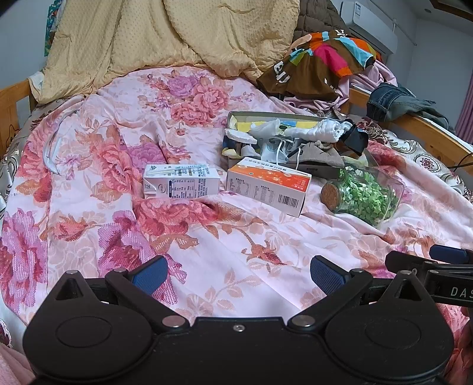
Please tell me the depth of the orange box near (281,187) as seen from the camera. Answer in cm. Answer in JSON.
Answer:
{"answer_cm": 32.7}
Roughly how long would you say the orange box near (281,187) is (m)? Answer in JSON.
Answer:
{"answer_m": 0.126}
